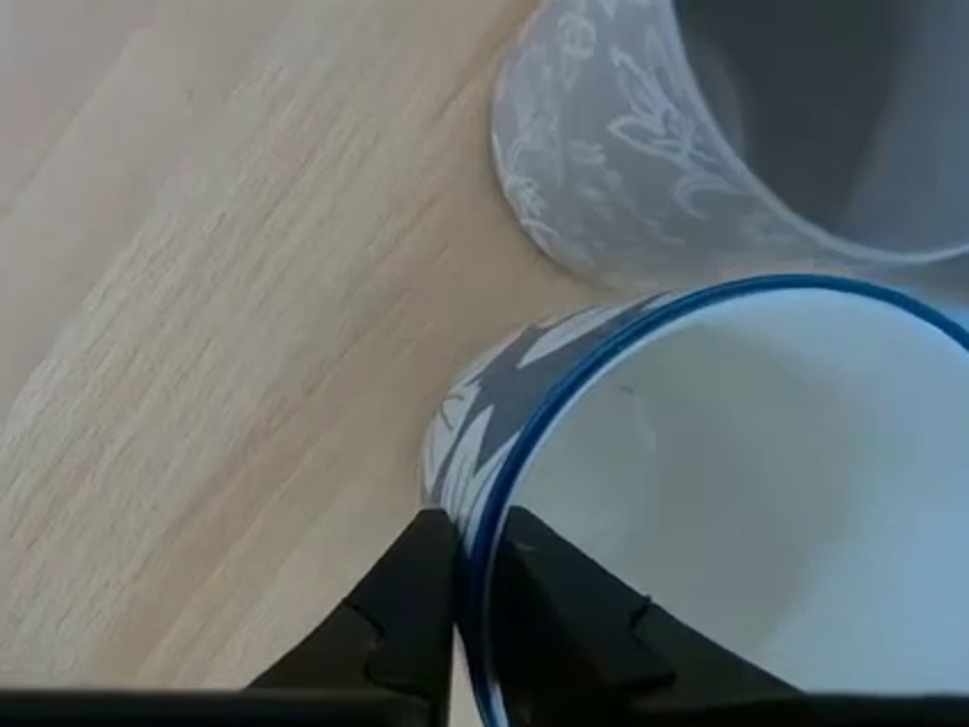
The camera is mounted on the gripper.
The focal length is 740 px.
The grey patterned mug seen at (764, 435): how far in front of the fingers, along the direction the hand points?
0.033 meters

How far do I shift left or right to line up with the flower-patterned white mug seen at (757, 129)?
right by 0.100 meters

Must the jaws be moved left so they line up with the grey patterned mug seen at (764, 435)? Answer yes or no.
no

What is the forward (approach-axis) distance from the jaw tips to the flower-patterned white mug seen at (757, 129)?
0.135 meters

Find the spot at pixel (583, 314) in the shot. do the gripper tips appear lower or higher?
lower

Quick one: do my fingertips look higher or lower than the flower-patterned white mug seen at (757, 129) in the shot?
lower

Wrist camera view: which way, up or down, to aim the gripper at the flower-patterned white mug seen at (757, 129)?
up

